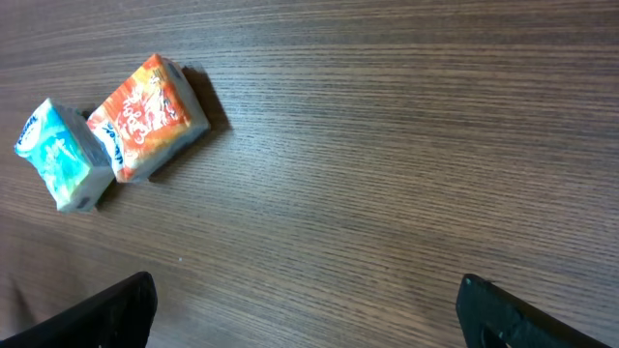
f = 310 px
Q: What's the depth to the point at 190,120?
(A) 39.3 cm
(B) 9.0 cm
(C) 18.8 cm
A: C
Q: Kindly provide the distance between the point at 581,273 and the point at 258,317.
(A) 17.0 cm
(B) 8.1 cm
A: A
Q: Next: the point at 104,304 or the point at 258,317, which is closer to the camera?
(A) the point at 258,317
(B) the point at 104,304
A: B
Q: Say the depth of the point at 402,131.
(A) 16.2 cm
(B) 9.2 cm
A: A
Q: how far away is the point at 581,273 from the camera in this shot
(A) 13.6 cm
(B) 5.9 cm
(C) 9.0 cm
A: A
